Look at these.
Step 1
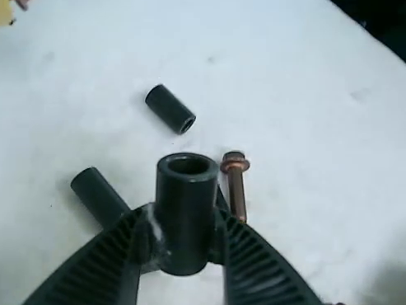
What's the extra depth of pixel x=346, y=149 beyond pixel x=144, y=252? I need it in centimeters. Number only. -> 18.8
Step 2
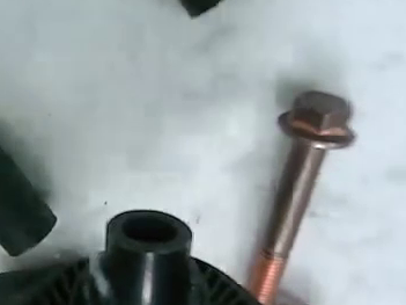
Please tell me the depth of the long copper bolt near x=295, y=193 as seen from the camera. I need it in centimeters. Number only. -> 14.8
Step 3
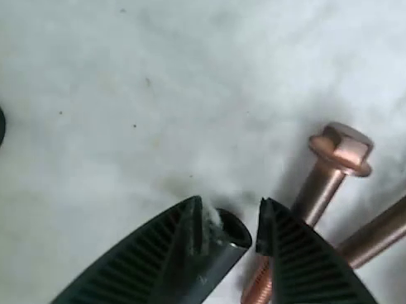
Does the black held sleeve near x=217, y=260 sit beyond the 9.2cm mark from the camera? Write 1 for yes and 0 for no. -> 1
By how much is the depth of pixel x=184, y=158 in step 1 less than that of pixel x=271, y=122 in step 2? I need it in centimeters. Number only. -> 2.4
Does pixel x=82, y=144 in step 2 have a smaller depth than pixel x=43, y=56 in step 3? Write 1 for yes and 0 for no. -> 0
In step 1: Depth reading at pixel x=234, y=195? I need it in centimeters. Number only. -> 24.0
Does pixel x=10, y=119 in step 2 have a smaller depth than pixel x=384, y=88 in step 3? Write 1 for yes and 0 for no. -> 0
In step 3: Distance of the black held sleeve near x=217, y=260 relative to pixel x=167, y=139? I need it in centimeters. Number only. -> 4.4
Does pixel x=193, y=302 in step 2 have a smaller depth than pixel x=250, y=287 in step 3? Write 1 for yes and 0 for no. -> 1
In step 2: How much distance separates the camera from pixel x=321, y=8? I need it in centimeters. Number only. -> 13.7
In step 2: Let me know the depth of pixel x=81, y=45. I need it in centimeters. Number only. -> 13.7
